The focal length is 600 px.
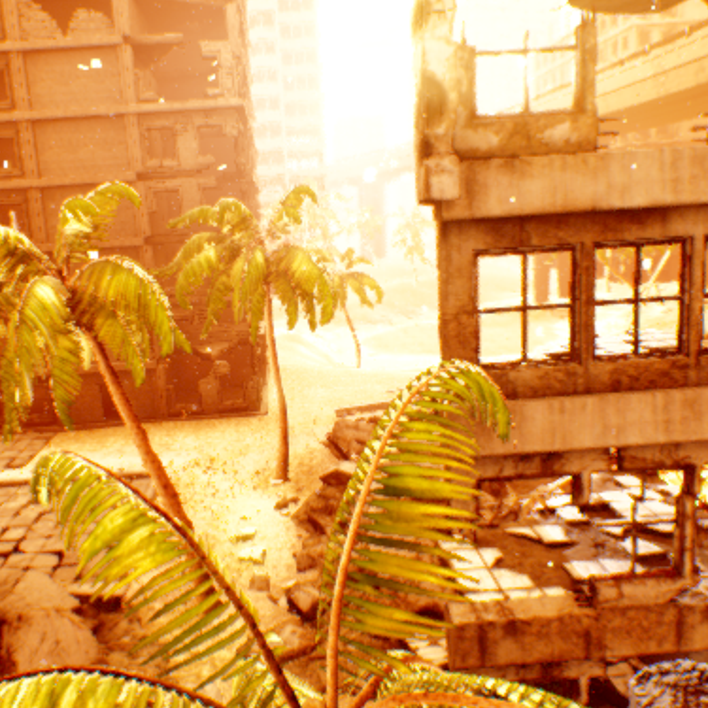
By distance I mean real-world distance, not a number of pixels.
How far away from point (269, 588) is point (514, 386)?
10.3 meters

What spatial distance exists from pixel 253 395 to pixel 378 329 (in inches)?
1356

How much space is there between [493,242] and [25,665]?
1134cm

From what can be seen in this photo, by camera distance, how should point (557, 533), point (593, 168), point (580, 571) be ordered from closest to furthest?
point (593, 168) → point (580, 571) → point (557, 533)

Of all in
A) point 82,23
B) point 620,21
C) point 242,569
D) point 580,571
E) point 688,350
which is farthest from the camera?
point 620,21

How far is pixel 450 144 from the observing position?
23.3 feet

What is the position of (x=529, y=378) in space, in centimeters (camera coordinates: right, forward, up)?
(219, 802, -28)

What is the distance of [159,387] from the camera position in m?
30.1

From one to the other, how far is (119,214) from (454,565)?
24.7 m

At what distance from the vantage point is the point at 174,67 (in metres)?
35.9

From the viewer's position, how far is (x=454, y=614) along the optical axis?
8697mm

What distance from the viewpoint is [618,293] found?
6834 cm

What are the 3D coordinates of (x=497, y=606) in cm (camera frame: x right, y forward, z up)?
(192, 885, -345)

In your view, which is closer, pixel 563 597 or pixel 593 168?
pixel 593 168

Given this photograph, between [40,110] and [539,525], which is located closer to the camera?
[539,525]

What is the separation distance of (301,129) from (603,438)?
71255mm

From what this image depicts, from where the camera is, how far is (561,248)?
775cm

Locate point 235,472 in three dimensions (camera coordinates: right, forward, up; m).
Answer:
(-4.78, 23.72, -4.61)

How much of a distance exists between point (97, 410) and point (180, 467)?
936 centimetres

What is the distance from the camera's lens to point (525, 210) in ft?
24.3

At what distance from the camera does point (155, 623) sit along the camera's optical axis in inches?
583

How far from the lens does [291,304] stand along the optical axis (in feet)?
73.1

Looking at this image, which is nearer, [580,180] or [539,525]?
[580,180]
